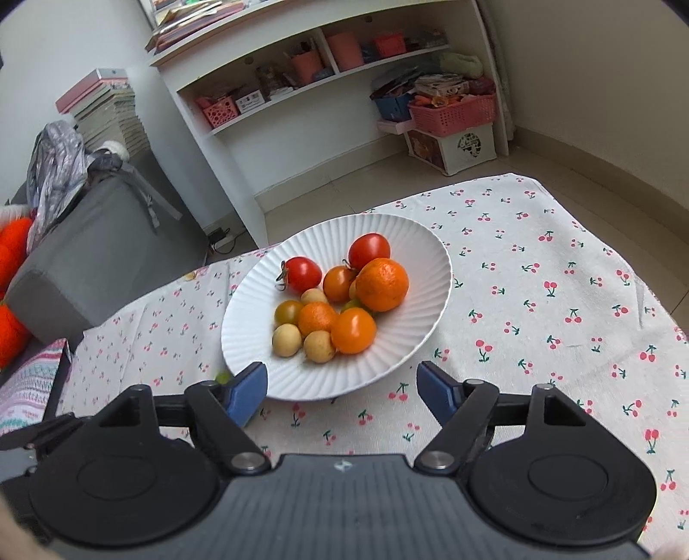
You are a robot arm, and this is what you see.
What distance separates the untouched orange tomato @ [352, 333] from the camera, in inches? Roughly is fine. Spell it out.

Nine inches.

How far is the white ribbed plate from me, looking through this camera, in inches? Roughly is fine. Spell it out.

Nine inches.

